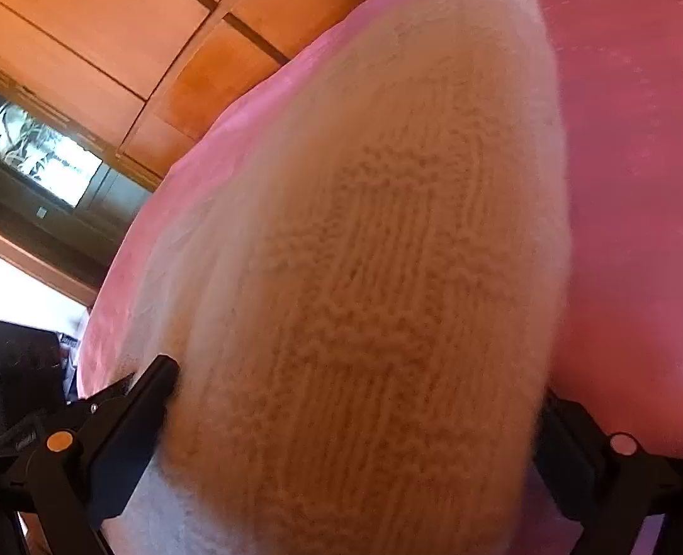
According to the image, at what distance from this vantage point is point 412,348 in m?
0.076

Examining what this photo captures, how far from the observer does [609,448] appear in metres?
0.064

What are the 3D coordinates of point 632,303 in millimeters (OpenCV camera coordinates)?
(85, 9, 89)

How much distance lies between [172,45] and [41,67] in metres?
0.545

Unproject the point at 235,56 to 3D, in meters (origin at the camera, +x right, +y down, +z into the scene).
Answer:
(-0.166, -0.342, 0.517)

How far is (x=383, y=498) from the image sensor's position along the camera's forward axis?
0.068m

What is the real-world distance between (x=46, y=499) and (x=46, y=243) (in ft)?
12.221

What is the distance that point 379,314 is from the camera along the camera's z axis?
7.9 cm

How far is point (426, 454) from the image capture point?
0.227 ft

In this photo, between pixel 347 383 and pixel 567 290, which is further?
pixel 567 290

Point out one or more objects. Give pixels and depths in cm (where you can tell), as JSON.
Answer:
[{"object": "dark framed window", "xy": [24, 148]}, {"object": "knit", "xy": [371, 306], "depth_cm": 8.0}]

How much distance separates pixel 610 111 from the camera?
112 millimetres

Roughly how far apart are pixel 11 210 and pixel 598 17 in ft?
13.481

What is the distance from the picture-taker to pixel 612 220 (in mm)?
102

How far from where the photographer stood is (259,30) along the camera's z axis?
454 millimetres

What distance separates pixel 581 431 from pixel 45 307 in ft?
8.365

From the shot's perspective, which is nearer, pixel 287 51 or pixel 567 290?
pixel 567 290

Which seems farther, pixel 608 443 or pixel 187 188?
pixel 187 188
